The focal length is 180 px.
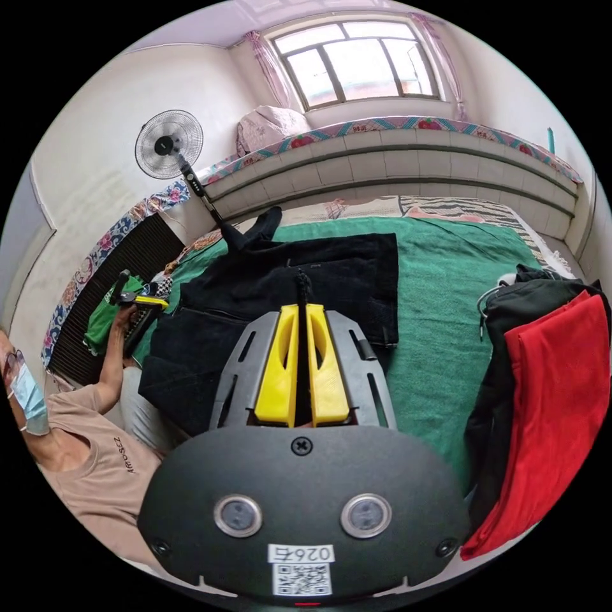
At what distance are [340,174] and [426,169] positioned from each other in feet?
2.36

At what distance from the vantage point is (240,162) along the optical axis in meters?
1.29

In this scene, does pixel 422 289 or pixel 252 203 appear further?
pixel 252 203

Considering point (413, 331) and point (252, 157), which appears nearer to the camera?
point (413, 331)

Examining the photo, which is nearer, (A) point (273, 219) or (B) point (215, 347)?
(B) point (215, 347)

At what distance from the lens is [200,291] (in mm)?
759

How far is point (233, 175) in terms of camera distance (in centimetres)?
141.1

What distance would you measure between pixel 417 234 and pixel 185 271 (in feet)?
4.61

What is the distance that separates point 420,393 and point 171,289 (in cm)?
142.3

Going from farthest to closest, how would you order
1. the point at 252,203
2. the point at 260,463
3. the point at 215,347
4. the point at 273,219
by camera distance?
the point at 252,203
the point at 273,219
the point at 215,347
the point at 260,463

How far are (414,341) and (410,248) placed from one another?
33.1 centimetres

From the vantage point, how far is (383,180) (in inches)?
46.25

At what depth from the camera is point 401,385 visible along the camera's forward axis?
0.33 metres

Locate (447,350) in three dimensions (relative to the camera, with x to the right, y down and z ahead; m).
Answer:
(0.309, 0.088, 0.328)

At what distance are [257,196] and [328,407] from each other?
202.0 centimetres

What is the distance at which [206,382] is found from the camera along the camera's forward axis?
0.42 m

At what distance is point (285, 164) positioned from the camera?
1261 millimetres

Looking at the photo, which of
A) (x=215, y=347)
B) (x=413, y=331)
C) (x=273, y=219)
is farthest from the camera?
(x=273, y=219)

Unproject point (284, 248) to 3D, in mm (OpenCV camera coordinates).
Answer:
(-96, -242, 667)

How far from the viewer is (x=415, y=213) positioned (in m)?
0.64

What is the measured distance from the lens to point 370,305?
16.57 inches

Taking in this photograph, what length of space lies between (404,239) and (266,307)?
0.52m

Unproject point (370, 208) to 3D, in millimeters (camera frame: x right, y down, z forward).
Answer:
(297, -499, 762)
